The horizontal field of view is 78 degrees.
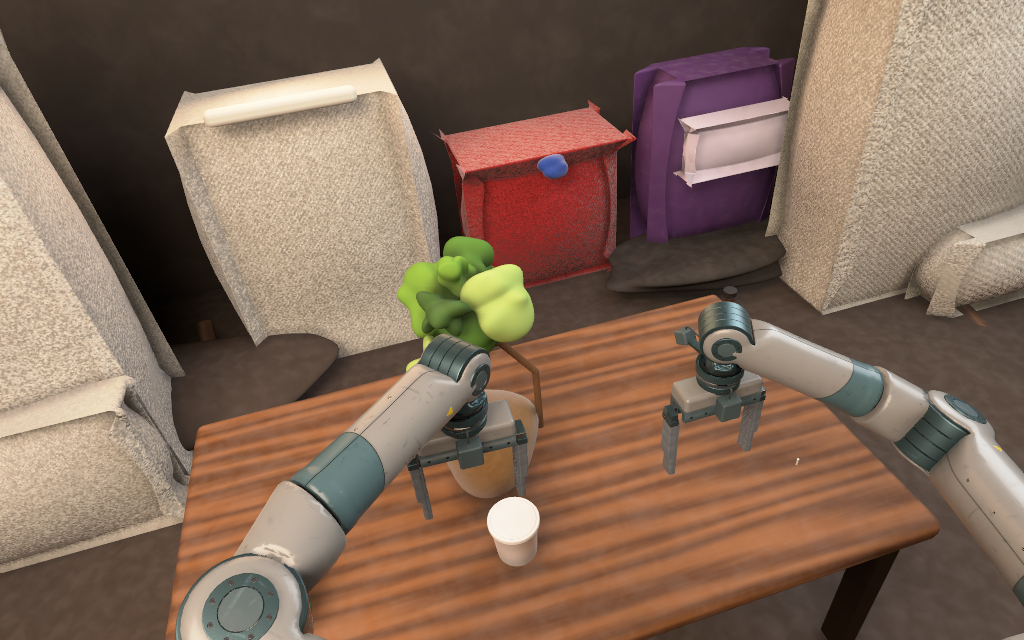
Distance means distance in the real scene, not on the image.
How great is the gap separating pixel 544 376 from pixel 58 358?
1.266 meters

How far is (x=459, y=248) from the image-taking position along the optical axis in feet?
3.440

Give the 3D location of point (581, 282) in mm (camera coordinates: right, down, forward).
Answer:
(300, -162, 2735)

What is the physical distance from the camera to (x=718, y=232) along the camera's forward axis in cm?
276.6

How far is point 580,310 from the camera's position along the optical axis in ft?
8.458

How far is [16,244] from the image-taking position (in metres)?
1.478

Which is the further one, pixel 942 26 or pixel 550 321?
pixel 550 321

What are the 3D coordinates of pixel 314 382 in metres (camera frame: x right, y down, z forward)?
(-0.707, 0.224, 2.265)

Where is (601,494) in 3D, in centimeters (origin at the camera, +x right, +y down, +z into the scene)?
(17.9, 34.9, 126.7)

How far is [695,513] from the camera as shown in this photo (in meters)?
1.214

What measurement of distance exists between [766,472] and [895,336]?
136.2cm

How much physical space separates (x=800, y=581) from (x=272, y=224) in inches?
71.49

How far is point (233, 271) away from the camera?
2.171m

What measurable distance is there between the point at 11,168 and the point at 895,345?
269.0 cm

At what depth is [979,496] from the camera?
765 millimetres

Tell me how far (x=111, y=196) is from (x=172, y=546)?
1531 millimetres

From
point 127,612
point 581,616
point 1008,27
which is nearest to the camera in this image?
point 581,616

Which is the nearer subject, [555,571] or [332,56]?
[555,571]

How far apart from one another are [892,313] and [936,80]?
87.1 centimetres

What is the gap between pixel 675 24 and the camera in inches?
112.32

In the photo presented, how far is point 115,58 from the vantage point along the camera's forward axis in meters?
2.330

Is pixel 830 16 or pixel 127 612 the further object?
pixel 830 16

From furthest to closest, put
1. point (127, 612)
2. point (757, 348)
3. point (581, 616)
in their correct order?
point (127, 612)
point (581, 616)
point (757, 348)
